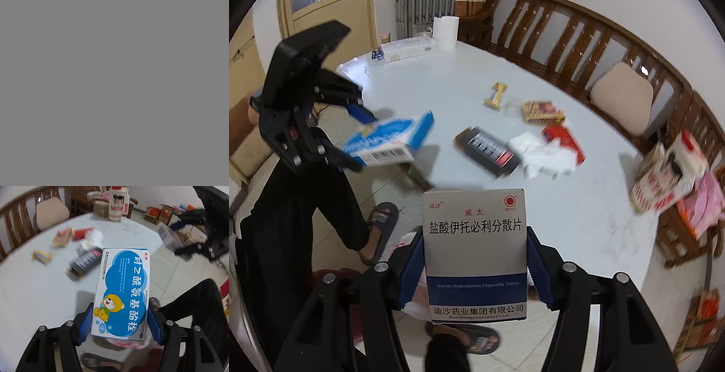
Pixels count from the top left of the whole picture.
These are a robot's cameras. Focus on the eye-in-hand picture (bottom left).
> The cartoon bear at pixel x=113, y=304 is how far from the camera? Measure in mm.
104 millimetres
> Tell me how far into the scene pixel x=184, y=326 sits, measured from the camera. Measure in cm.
65.5 centimetres
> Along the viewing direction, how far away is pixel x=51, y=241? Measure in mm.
343 millimetres
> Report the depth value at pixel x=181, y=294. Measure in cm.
85.4 centimetres
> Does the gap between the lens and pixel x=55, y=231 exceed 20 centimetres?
yep
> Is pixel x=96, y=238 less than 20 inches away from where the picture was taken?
yep
